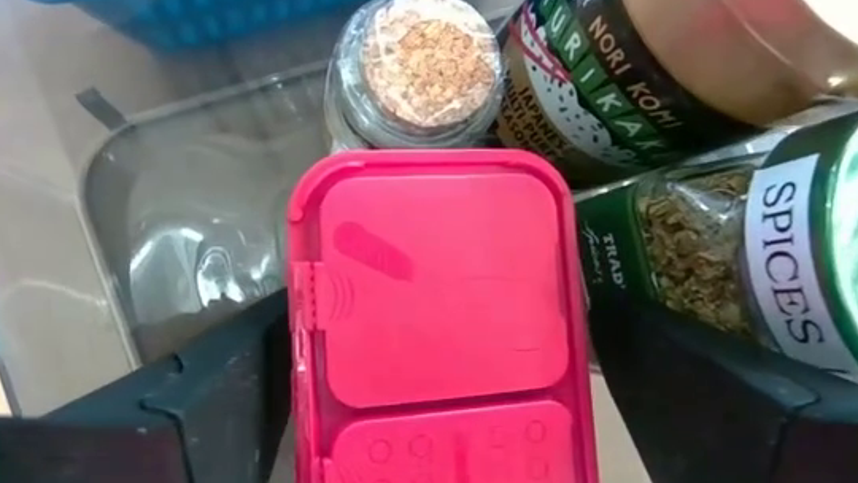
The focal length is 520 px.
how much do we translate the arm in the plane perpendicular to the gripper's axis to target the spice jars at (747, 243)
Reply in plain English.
To aim the arm at the spice jars at (747, 243), jog it 40 mm to the right and 26 mm up.
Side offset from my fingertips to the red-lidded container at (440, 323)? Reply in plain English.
The side-to-side move that centers the gripper on the red-lidded container at (440, 323) is 6 mm to the left.
